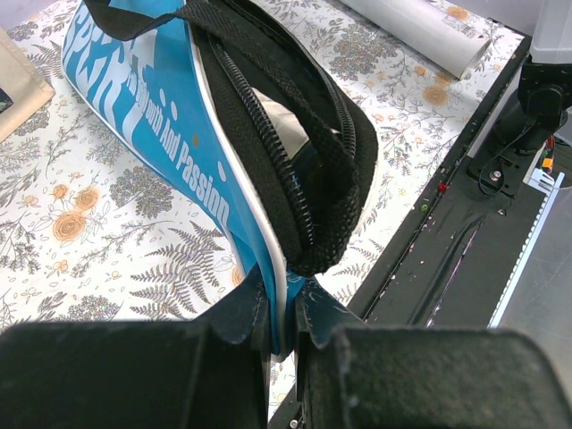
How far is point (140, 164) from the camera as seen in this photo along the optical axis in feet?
1.566

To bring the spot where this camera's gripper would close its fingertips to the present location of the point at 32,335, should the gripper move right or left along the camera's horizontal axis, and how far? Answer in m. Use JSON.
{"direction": "left", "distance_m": 0.023}

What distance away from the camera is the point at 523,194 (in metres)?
0.476

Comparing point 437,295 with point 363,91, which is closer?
point 437,295

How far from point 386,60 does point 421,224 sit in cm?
29.8

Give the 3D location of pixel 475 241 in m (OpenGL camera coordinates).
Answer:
(0.241, -0.031, -0.445)

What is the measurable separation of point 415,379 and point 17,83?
62.3cm

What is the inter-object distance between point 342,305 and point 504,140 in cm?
52.1

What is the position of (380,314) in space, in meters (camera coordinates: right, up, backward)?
(0.108, -0.112, -0.405)

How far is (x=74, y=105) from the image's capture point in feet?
1.694

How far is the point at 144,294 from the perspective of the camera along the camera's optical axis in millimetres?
405

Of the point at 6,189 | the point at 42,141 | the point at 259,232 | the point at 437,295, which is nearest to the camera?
the point at 259,232

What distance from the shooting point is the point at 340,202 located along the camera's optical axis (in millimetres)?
106

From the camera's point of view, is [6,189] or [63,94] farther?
[63,94]

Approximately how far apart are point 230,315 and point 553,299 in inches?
18.97

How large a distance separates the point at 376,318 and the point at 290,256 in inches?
13.18

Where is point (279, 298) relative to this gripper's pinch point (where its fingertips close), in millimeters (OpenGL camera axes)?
(0, -4, 48)

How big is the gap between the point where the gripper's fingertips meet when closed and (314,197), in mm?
49

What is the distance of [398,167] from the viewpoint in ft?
1.610

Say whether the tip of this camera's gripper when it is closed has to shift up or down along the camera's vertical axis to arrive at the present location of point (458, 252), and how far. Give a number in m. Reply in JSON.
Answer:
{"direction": "down", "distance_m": 0.025}

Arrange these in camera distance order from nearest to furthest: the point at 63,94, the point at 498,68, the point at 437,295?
the point at 437,295
the point at 63,94
the point at 498,68

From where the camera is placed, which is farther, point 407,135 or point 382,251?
point 407,135

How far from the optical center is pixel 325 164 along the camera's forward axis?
4.33 inches

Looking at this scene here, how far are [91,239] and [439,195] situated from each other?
45.7 cm

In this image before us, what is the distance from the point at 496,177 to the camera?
0.477 meters

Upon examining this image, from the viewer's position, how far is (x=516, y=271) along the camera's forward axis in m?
0.430

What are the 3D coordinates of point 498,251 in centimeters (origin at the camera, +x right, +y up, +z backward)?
(26.9, -4.3, -44.0)
